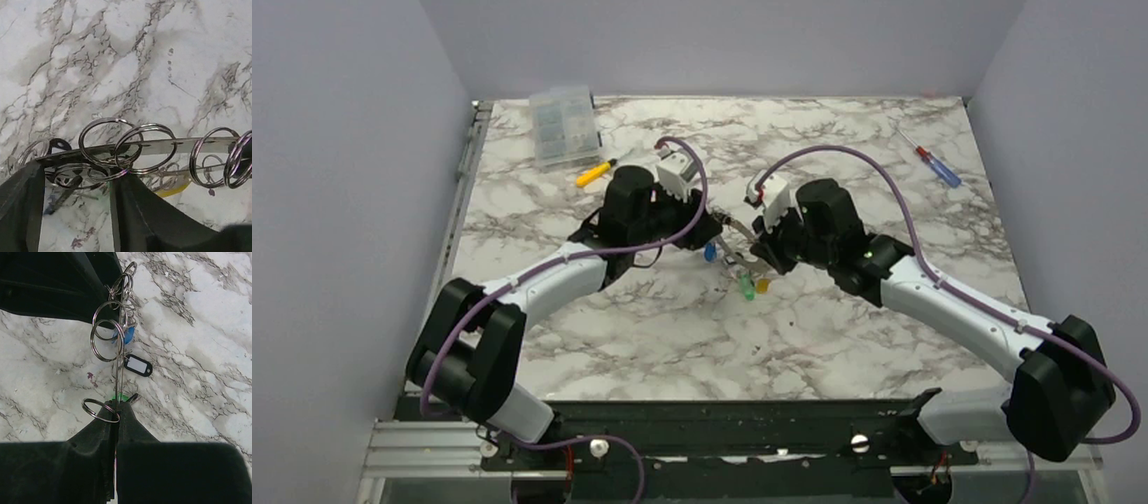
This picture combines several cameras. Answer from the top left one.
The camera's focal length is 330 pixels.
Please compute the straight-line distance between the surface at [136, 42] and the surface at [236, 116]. 5.6 inches
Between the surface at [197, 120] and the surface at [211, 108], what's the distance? 1.1 inches
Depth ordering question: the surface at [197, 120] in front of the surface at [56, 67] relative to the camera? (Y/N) N
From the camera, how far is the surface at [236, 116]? 15.6 inches
